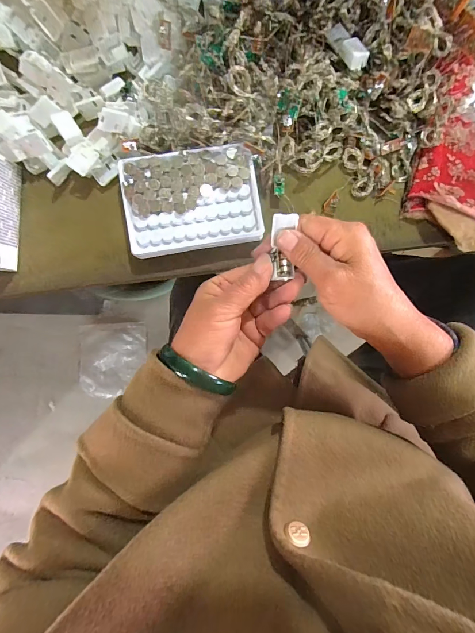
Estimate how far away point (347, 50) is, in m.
0.300
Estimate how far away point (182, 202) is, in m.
0.309
